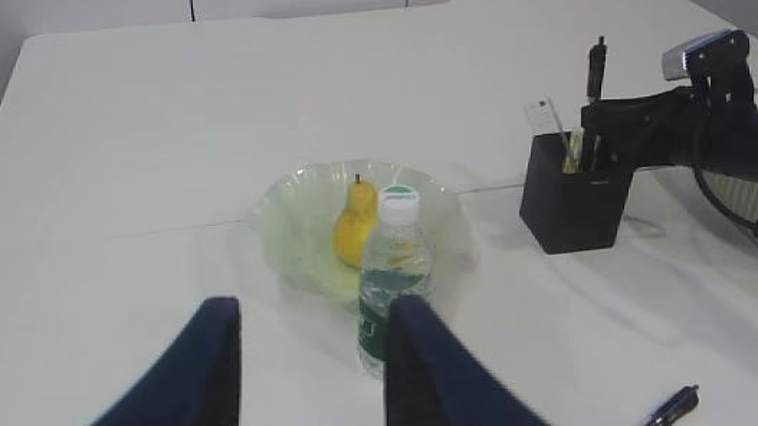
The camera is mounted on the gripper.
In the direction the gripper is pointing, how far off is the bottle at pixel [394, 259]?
Roughly 0.381 m.
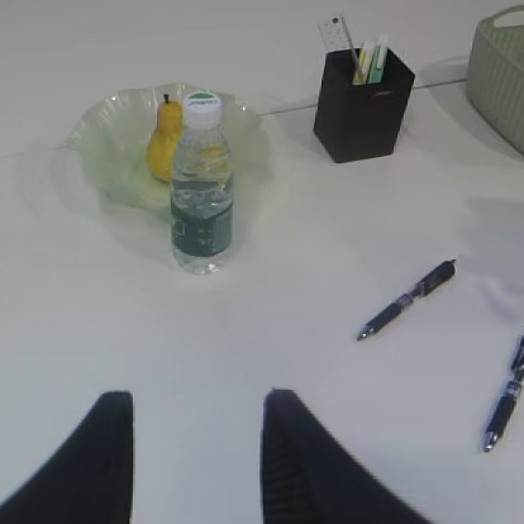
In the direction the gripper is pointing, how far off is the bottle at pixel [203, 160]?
Roughly 0.424 m.
